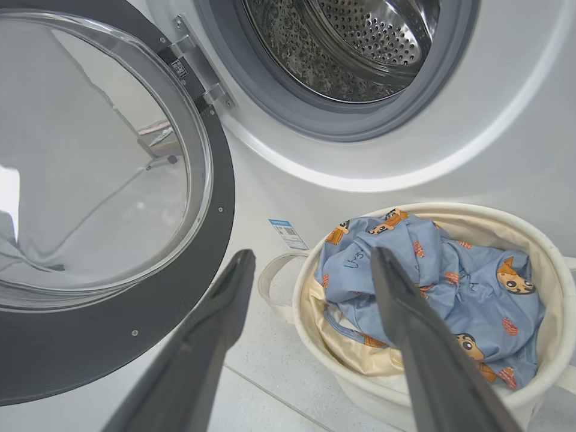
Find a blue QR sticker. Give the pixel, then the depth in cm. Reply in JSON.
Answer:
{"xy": [288, 233], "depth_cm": 72.4}

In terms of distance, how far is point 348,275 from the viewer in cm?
36.3

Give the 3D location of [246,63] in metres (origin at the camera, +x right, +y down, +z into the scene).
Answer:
(-0.062, -0.230, 0.450)

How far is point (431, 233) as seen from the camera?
35.7cm

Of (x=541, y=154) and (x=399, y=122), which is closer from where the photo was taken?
(x=541, y=154)

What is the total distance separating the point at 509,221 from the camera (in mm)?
324

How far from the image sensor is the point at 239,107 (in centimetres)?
50.1

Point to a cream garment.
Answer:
[344,354]

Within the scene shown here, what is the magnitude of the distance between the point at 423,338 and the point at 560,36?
287 mm

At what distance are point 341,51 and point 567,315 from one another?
2.249 feet

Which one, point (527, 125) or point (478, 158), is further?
point (478, 158)

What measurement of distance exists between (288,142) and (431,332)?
46.2 cm

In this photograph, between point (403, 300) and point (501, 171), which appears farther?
point (501, 171)

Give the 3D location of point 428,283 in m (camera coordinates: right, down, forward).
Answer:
(0.173, 0.083, 0.352)

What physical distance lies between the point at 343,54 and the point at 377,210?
1.496ft

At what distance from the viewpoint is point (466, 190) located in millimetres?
361

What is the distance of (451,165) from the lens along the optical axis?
35.1 centimetres

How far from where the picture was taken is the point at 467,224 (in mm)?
381

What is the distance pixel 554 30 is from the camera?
209 millimetres
